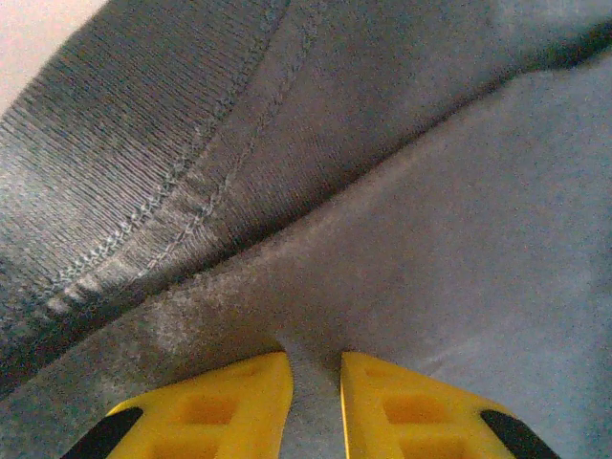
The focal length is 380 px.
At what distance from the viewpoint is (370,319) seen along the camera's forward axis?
0.302 ft

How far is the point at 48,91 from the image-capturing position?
0.063 m

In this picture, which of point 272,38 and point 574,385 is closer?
point 272,38

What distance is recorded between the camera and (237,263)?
7.9cm

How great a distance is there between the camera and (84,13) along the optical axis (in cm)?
6.2

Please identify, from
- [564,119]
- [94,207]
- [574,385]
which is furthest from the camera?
[574,385]

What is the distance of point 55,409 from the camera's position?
0.077 meters

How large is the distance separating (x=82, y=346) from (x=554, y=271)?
118 mm

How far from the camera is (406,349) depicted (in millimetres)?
98

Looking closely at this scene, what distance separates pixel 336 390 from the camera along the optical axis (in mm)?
95

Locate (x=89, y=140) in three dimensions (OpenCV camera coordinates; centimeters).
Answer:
(-3.8, -1.6, 6.6)

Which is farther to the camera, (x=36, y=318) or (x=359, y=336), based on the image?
(x=359, y=336)

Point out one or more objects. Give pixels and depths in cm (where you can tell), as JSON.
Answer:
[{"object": "ribbed collar band", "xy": [104, 191]}, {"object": "grey cloth", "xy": [316, 402], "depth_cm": 9.6}]

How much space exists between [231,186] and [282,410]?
0.051 metres

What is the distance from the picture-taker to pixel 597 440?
13.4 cm

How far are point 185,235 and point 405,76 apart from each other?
5.6 centimetres

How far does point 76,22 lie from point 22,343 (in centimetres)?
5.9

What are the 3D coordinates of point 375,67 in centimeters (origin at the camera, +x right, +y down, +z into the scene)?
(1.5, -3.4, 7.7)
